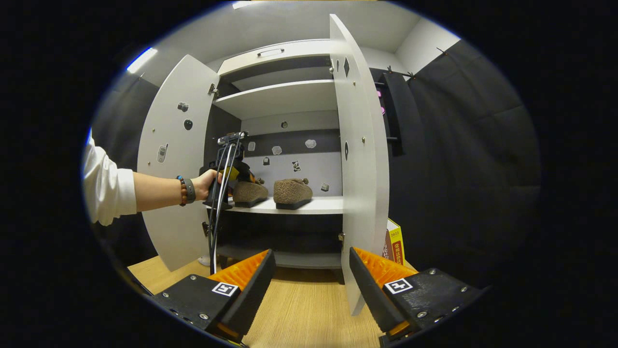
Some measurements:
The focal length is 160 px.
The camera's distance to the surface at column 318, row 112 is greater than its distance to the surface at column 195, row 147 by 27 cm.
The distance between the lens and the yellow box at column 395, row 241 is 39 cm.
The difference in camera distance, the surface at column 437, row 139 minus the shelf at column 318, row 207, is 24 cm.
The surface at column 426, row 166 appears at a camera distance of 71 cm.
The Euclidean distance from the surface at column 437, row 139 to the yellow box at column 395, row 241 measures 79 cm.
